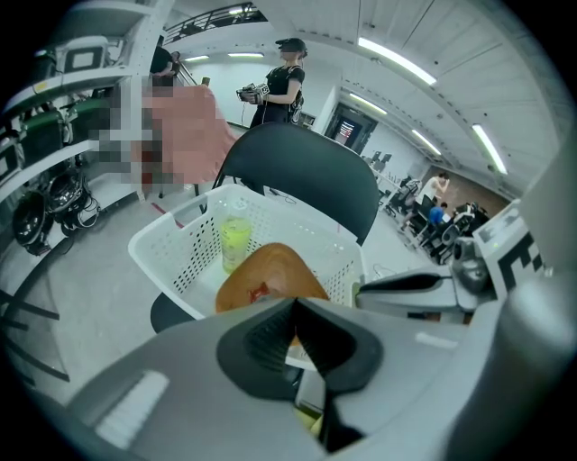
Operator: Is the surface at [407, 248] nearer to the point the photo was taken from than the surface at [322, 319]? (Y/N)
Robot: N
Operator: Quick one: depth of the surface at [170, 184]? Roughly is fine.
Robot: I'd estimate 107 centimetres.
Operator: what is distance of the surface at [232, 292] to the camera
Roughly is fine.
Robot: I'd say 28 centimetres.
